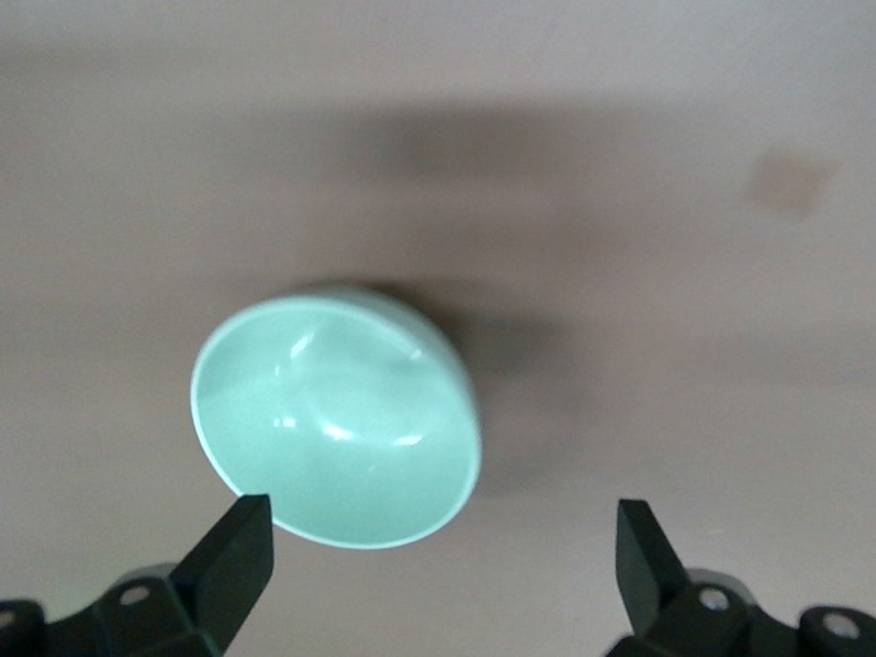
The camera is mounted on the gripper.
> Quick check: fingertips to the green bowl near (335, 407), along the approach axis, how far? In cm, please.
About 14 centimeters
> Identify whether the green bowl is left or right of the gripper in the image.
Left
